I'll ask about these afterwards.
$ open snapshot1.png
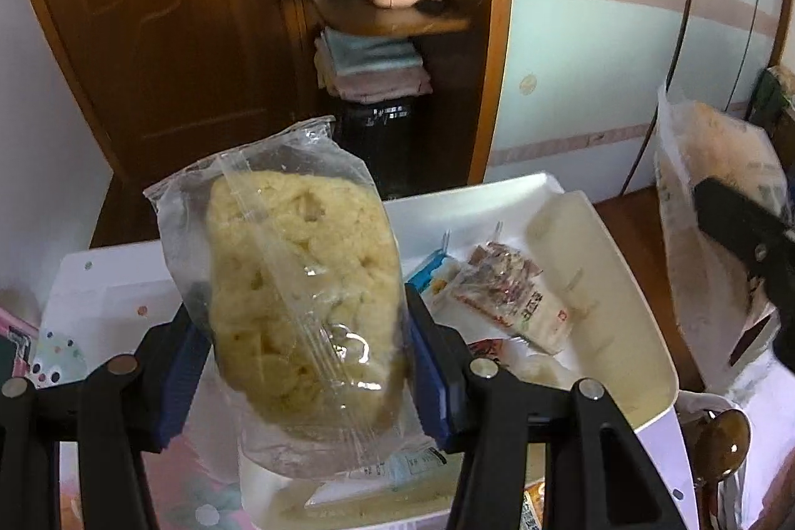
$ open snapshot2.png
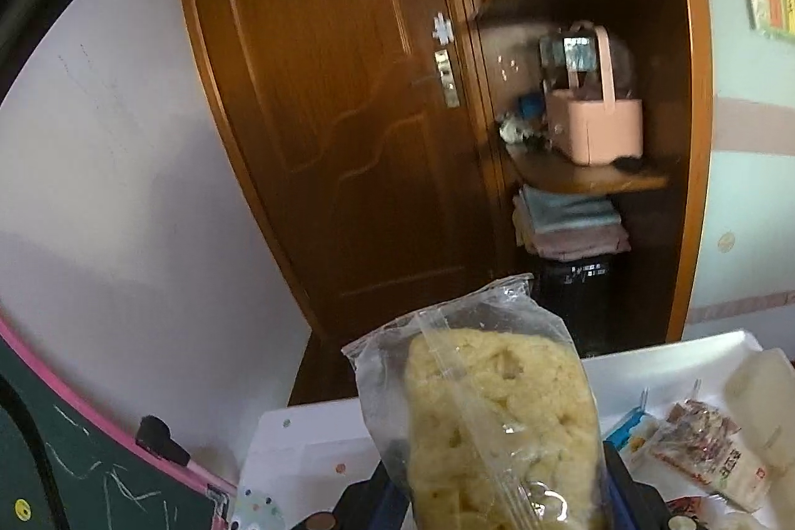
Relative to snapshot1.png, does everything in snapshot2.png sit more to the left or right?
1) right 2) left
1
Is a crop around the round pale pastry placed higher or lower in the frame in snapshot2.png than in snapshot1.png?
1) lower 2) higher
1
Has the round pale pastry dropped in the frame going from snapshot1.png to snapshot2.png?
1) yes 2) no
1
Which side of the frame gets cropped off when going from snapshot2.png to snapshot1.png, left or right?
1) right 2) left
2
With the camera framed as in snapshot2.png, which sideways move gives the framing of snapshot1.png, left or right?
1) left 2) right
2
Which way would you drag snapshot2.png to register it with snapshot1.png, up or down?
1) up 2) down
1
